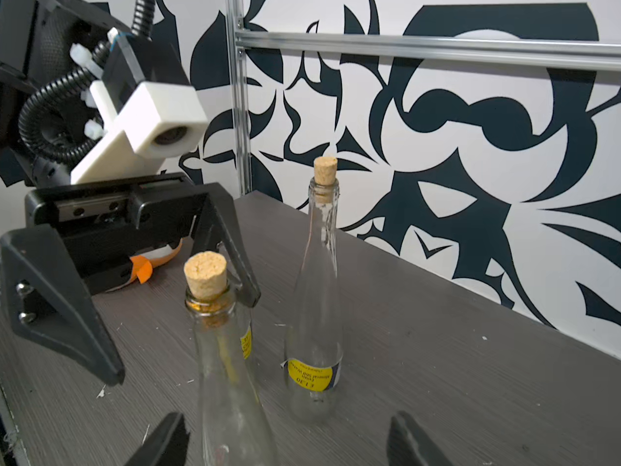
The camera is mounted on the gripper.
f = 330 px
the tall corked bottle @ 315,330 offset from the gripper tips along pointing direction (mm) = 214
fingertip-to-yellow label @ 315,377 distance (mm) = 302
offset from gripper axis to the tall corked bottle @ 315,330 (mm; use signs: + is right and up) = (+22, -154)
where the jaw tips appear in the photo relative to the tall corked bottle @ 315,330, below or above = below
